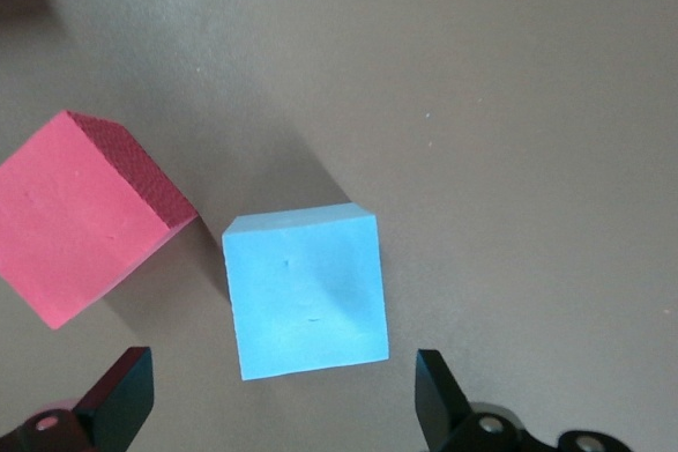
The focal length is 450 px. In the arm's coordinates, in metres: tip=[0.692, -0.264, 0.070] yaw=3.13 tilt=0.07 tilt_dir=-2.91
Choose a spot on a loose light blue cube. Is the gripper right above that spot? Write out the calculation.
Loose light blue cube: at (306, 293)
Where the gripper would land: (283, 358)
Error right in the image ≈ 0.010 m
Error up in the image ≈ 0.026 m
Image right, in the arm's axes = (cos(yaw), sin(yaw)) = (cos(3.13), sin(3.13)) = (-1.000, 0.012)
Image up, in the arm's axes = (-sin(yaw), cos(yaw)) = (-0.012, -1.000)
Move = error right * image right + error up * image up = 0.010 * (-1.000, 0.012) + 0.026 * (-0.012, -1.000) = (-0.010, -0.026) m
Goal = tip + move = (0.692, -0.264) + (-0.010, -0.026) = (0.682, -0.290) m
Length of the move = sqrt((-0.010)^2 + (-0.026)^2) = 0.028 m
Lined up (within 0.02 m)? 0.028 >= 0.02, so no
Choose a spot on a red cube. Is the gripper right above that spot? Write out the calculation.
Red cube: at (66, 217)
Where the gripper would land: (283, 358)
Error right in the image ≈ -0.082 m
Error up in the image ≈ 0.059 m
Image right, in the arm's axes = (cos(yaw), sin(yaw)) = (cos(3.13), sin(3.13)) = (-1.000, 0.012)
Image up, in the arm's axes = (-sin(yaw), cos(yaw)) = (-0.012, -1.000)
Move = error right * image right + error up * image up = -0.082 * (-1.000, 0.012) + 0.059 * (-0.012, -1.000) = (0.081, -0.060) m
Goal = tip + move = (0.692, -0.264) + (0.081, -0.060) = (0.773, -0.324) m
Length of the move = sqrt(0.081^2 + (-0.060)^2) = 0.101 m
Lined up (within 0.02 m)? 0.101 >= 0.02, so no
